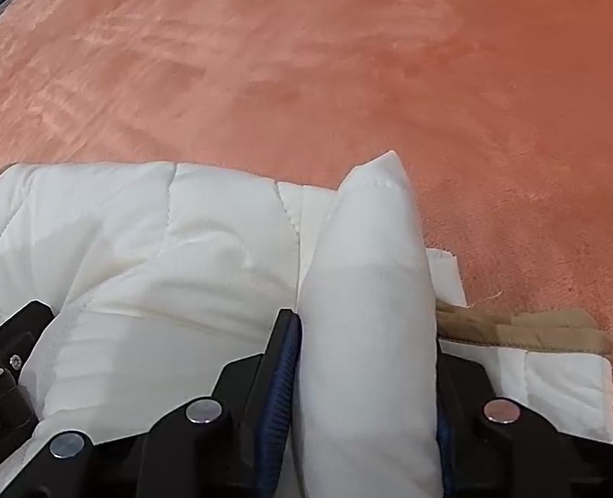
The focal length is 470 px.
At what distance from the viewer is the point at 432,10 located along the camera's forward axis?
211 mm

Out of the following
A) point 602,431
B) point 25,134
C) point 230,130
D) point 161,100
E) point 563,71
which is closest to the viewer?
point 602,431

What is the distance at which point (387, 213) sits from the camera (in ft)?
0.35

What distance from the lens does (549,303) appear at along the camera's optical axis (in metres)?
0.12

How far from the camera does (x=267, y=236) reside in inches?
5.45

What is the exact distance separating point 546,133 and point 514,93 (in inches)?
1.03

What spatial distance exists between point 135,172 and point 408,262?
4.46 inches

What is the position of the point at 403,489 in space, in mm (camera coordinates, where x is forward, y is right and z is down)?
(74, 16, 43)

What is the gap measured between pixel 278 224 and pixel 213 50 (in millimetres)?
189

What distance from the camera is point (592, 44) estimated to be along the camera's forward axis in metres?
0.16

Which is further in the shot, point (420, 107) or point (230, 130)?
point (230, 130)

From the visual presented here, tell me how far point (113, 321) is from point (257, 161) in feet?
0.32

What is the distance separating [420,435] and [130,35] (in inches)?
15.58

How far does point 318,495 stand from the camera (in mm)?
79

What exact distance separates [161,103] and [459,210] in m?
0.20

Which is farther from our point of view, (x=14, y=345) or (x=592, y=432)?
(x=14, y=345)

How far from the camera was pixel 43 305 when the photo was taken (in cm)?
16.0

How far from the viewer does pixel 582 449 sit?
0.07 metres

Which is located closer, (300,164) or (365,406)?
(365,406)

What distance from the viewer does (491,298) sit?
0.413 ft

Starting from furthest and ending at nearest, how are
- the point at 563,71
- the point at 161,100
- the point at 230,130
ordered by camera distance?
the point at 161,100, the point at 230,130, the point at 563,71

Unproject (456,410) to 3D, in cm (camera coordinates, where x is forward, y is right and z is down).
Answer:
(8.2, 2.8, 3.1)

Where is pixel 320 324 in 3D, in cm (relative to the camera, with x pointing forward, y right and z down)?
(10.1, 0.3, 1.6)
